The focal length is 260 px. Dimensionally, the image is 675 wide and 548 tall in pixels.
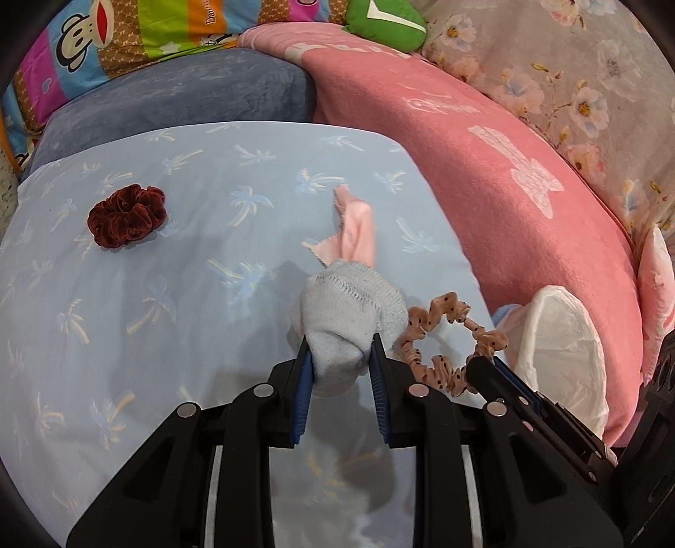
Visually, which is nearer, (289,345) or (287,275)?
(289,345)

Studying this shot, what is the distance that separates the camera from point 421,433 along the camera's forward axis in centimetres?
6.4

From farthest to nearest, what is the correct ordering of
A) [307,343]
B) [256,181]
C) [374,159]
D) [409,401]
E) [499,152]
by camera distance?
[499,152] > [374,159] > [256,181] > [307,343] > [409,401]

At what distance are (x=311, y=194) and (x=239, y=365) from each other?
0.175 m

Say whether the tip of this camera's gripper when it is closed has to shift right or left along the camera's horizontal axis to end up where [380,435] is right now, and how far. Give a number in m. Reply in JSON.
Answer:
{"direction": "right", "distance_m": 0.026}

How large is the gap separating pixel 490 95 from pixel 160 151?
1085 millimetres

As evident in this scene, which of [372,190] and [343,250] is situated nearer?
[343,250]

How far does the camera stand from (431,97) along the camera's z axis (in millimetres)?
421

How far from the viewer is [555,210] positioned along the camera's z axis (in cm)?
34.2

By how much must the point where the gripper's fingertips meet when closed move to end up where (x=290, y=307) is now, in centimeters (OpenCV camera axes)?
(-3.9, -1.1, 5.9)

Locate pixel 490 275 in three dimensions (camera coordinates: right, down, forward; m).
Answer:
(0.244, 0.000, 0.385)

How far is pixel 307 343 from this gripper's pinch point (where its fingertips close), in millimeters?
28

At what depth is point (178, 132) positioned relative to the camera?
0.263 metres

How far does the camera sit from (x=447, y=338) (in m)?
0.209

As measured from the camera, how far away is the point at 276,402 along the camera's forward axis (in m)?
0.075

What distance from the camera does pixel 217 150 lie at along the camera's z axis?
10.06 inches

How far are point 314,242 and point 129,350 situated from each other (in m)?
0.179

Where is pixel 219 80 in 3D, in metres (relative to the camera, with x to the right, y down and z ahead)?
(-0.273, -0.430, 0.402)

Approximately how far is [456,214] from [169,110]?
57.7 cm

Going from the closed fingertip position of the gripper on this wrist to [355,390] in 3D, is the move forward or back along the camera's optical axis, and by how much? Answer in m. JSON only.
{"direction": "forward", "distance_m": 0.040}

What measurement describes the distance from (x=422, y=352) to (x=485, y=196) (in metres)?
0.281

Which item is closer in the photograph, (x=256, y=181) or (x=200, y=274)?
(x=200, y=274)

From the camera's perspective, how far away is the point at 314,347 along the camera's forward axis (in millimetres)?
105

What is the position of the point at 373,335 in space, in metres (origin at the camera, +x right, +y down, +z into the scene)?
(0.013, 0.027, 0.113)

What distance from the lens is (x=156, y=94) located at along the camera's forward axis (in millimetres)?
332

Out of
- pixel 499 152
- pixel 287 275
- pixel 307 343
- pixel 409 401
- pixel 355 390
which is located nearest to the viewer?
pixel 409 401

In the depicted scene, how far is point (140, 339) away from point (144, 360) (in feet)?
0.055
